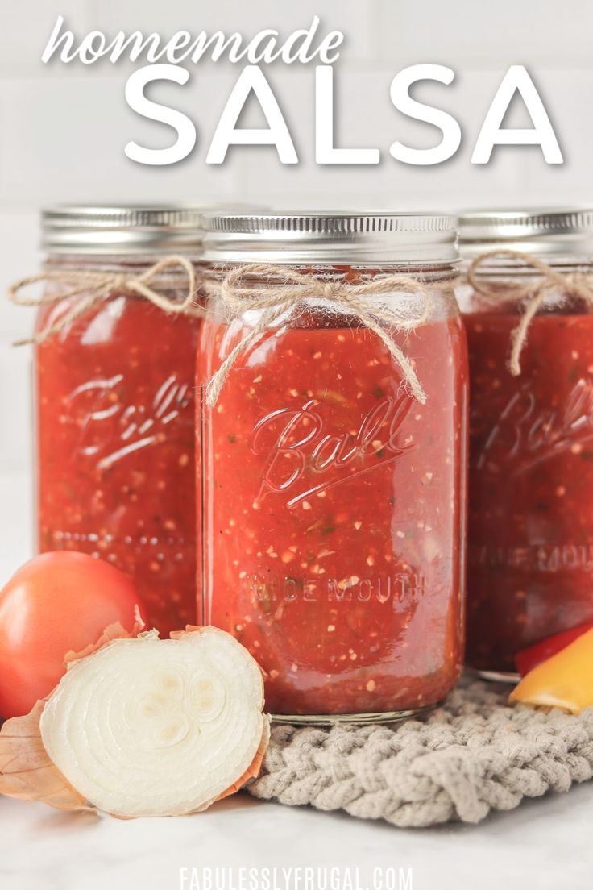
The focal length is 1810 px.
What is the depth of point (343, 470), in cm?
62.5
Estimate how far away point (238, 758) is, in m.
0.608
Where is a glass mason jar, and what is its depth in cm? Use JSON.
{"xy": [336, 459], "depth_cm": 62.4}
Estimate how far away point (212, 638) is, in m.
0.630
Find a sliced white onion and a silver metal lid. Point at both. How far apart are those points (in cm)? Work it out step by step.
Sliced white onion: pixel (157, 721), depth ≈ 60.9 cm
Silver metal lid: pixel (331, 238), depth ≈ 61.9 cm
Difference in the image plane ≈ 17.4 cm
Depth difference = 61.9 - 60.9 = 1.0 cm
Total distance = sqrt(difference in the image plane^2 + depth difference^2) = sqrt(17.4^2 + 1.0^2) = 17.4 cm
